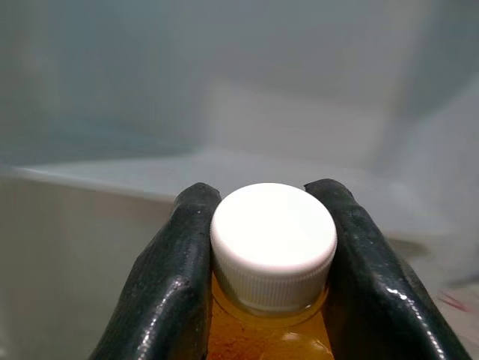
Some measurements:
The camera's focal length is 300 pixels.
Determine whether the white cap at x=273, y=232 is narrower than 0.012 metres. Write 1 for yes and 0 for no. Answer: 0
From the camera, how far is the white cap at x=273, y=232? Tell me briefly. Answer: Close to 0.064 metres.
